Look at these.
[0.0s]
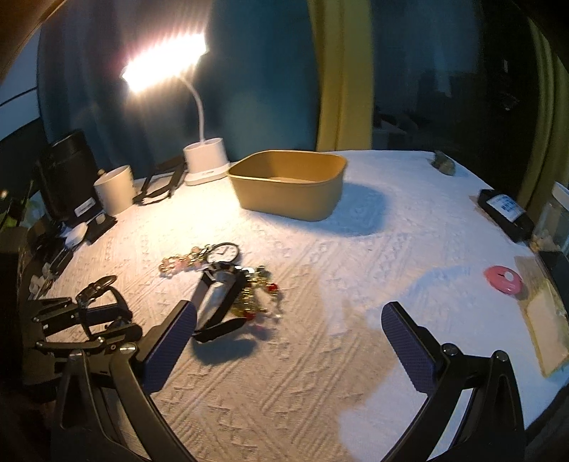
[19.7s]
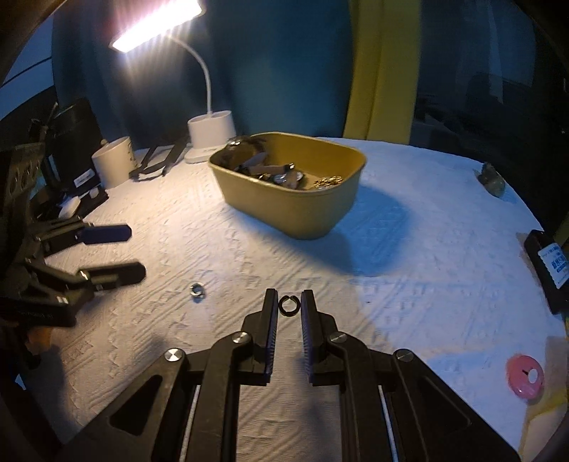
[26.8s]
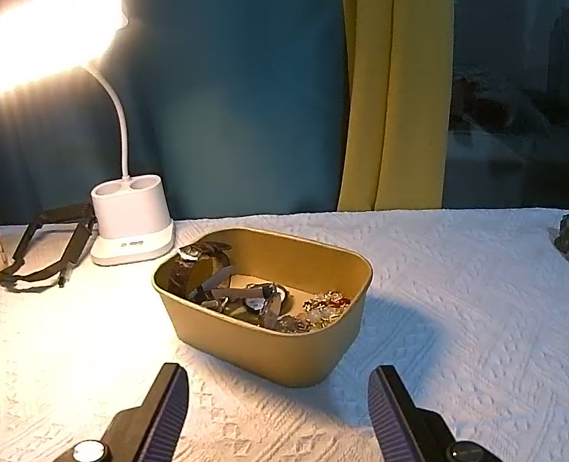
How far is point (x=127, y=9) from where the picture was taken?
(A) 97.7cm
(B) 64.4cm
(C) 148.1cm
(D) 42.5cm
D
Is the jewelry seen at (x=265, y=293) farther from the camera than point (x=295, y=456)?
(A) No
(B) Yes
B
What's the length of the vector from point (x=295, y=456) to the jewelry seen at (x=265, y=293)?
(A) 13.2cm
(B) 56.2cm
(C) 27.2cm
A
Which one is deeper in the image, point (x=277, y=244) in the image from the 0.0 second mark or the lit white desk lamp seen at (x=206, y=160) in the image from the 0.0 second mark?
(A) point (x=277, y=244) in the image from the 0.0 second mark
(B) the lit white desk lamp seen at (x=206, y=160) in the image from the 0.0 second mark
B
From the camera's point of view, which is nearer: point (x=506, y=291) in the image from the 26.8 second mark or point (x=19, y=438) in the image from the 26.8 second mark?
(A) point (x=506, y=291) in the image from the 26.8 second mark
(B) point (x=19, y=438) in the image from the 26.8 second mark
B
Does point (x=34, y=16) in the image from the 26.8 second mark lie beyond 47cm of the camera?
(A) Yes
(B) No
B
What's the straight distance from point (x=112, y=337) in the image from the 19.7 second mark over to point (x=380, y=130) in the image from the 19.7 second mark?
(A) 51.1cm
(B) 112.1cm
A
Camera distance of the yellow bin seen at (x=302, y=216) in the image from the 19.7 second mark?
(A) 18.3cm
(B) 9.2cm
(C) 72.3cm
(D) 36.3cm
A
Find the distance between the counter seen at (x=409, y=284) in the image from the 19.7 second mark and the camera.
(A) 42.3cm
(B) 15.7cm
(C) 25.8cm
B
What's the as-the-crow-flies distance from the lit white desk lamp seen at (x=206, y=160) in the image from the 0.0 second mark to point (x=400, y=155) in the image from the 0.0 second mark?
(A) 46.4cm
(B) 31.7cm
A
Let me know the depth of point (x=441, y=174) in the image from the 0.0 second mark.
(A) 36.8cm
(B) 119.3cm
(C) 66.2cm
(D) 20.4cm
A
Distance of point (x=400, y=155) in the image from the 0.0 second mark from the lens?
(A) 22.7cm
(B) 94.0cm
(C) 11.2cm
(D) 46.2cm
D
